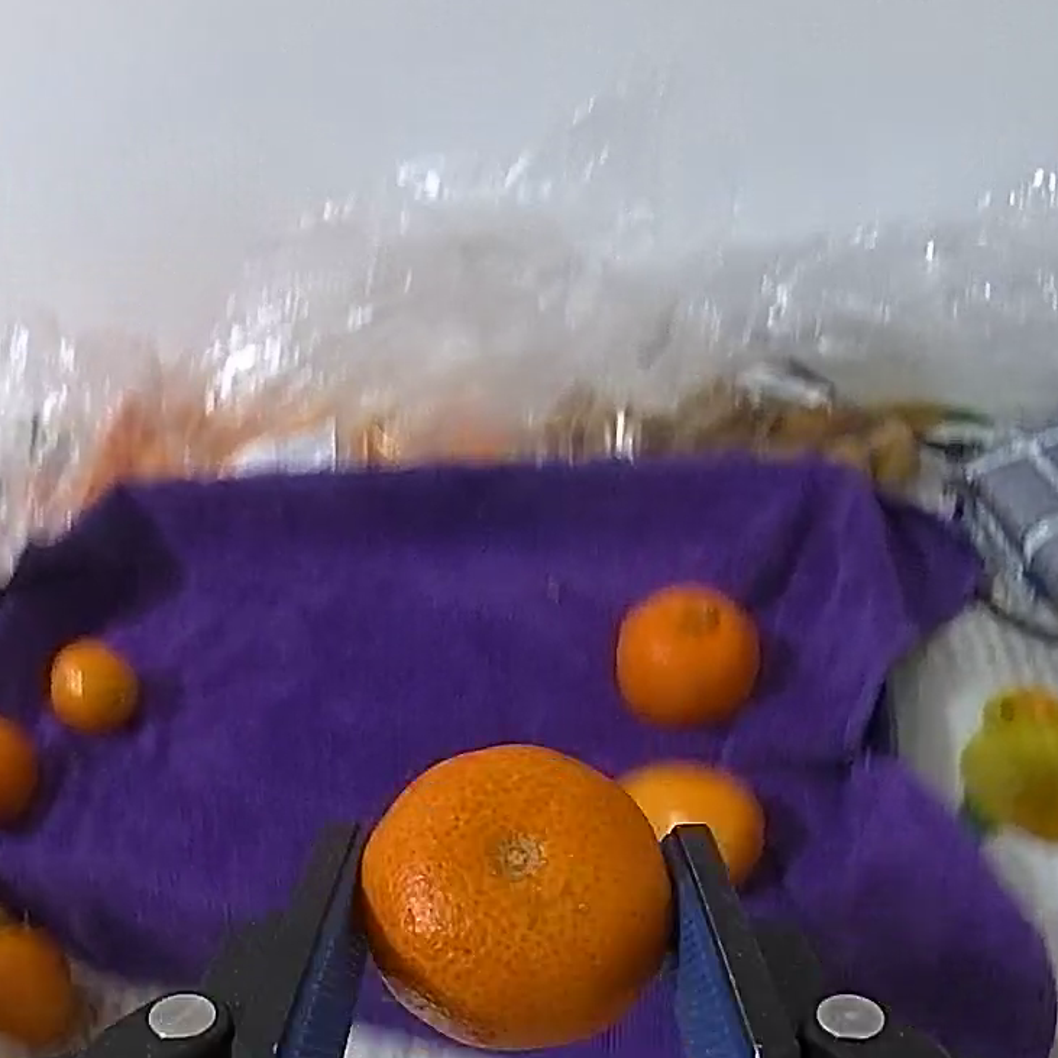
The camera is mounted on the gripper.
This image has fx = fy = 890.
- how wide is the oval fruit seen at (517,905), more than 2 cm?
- yes
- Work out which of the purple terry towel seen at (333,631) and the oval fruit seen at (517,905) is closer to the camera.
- the oval fruit
